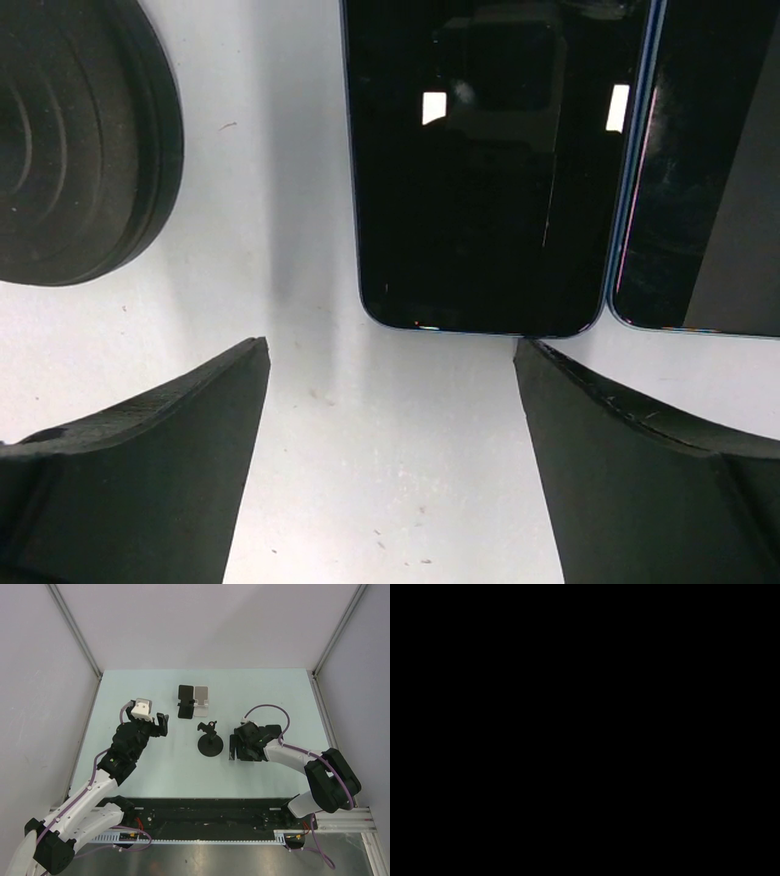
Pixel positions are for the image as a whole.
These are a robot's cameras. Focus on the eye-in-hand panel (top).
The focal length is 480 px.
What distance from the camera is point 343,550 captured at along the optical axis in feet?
0.67

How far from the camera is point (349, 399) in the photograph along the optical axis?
171 mm

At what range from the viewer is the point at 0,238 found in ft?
0.48

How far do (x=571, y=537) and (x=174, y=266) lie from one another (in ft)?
0.47

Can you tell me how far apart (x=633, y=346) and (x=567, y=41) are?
88mm

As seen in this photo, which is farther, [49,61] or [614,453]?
[49,61]

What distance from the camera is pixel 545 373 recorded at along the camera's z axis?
0.406 feet

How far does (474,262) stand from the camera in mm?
136

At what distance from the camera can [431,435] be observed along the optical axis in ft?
0.56

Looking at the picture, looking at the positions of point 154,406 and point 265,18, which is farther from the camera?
point 265,18

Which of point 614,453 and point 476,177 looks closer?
point 614,453

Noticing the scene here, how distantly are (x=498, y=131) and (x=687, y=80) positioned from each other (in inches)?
1.72

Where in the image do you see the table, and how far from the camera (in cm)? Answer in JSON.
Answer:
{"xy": [391, 487], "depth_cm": 18.5}

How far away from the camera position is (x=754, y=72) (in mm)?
106

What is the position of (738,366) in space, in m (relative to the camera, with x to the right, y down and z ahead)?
(0.103, 0.021, 0.141)

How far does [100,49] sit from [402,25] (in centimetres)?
7.8

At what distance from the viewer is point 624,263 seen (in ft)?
0.42

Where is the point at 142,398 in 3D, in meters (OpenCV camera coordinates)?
(-0.052, 0.021, 0.097)
